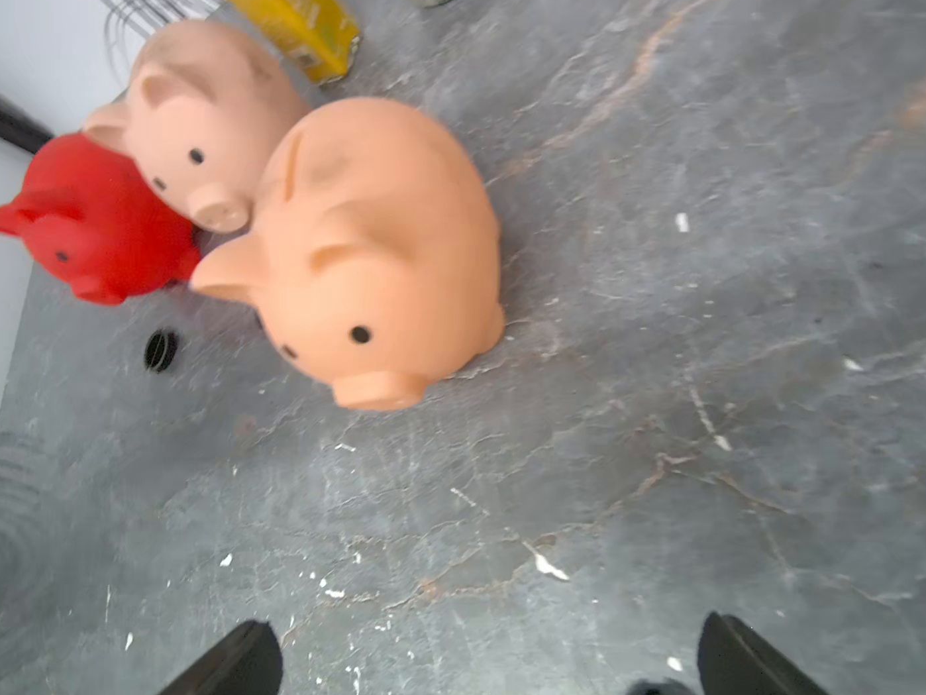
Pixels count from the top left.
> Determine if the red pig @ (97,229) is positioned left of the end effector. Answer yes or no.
yes
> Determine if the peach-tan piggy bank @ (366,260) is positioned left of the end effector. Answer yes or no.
yes
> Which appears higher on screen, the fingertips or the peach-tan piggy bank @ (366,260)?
the peach-tan piggy bank @ (366,260)
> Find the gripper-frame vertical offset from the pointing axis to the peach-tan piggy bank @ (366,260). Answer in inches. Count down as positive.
-2.2
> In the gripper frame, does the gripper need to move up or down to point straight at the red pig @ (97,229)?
up
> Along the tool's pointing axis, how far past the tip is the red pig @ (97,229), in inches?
10.3
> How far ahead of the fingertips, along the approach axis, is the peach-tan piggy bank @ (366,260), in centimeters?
8.6
